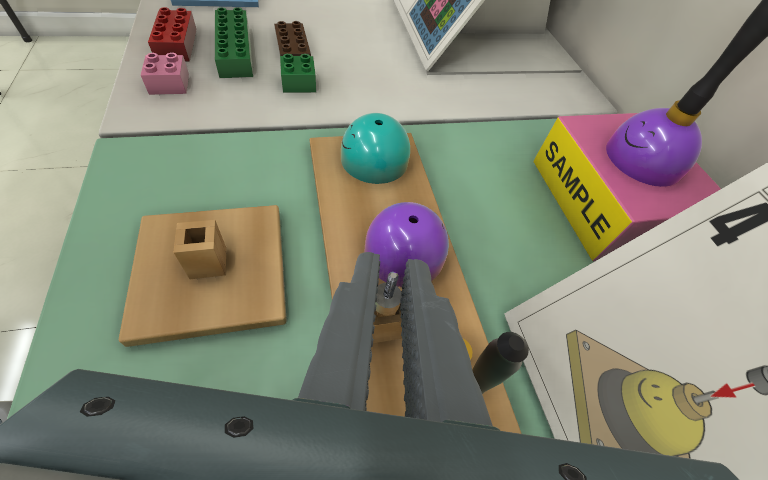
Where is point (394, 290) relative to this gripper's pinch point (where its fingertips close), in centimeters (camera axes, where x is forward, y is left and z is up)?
(-0.2, -0.2, -0.7)

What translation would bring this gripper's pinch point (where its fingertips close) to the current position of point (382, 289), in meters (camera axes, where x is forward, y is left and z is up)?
(-0.003, 0.004, -0.006)

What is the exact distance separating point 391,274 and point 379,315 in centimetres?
3.4

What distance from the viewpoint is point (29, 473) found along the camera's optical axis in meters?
0.05

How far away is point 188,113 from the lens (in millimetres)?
340

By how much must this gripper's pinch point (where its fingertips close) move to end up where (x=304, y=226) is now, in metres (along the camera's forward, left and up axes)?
(0.075, 0.061, 0.030)

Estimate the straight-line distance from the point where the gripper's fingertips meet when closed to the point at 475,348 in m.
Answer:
0.07

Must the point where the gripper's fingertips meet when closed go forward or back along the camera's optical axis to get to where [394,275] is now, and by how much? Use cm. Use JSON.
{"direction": "back", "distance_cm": 2.1}

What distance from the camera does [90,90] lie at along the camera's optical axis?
5.170 ft

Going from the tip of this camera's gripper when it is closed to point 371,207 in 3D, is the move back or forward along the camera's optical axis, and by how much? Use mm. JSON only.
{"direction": "forward", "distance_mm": 82}

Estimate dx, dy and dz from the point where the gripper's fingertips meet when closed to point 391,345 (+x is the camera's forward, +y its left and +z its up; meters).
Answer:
(0.021, -0.001, -0.043)

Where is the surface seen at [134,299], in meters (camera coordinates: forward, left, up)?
(0.226, 0.146, -0.035)

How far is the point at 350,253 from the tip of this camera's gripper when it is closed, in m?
0.06

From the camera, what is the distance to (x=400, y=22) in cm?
47.9

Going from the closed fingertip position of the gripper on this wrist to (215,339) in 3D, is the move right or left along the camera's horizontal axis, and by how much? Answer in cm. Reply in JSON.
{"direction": "left", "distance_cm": 10.3}

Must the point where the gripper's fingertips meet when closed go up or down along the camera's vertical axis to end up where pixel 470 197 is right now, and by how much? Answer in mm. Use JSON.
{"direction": "up", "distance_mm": 55}

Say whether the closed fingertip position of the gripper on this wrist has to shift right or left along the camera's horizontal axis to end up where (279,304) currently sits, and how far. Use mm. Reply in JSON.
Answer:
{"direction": "left", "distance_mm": 67}

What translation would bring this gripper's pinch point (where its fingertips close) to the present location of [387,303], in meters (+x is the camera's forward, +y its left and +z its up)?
(-0.007, 0.002, -0.013)
